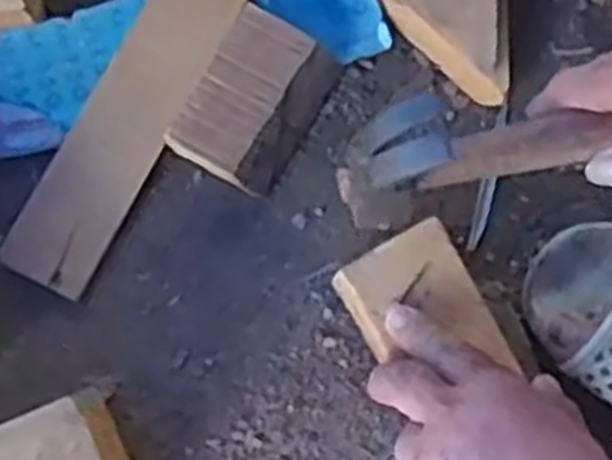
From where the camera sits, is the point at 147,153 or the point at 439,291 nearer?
the point at 439,291

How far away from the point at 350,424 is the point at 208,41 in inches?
8.45

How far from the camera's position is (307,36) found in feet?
1.744

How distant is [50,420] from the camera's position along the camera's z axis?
1.431ft

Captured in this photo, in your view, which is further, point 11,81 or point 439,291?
point 11,81

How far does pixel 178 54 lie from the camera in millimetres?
543

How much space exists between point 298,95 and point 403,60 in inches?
2.46

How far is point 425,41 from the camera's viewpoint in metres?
0.542

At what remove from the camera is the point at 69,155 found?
0.528 meters

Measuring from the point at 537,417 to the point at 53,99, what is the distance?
1.025 feet

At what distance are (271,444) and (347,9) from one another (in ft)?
0.767

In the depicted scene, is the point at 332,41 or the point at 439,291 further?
the point at 332,41

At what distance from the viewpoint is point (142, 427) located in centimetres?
51.6

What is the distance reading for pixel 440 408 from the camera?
0.403 m

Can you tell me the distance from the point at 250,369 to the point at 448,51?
195 mm

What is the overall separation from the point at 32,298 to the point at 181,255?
80 mm

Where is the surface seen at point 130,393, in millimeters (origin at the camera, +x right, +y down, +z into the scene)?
(-88, 83, 520)

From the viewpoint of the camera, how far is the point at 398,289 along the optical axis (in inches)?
18.81

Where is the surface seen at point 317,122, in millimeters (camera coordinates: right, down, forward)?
(7, -58, 548)

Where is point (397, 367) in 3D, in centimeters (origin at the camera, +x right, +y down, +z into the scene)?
(4.0, 6.0, 44.1)

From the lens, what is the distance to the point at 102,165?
1.746 feet
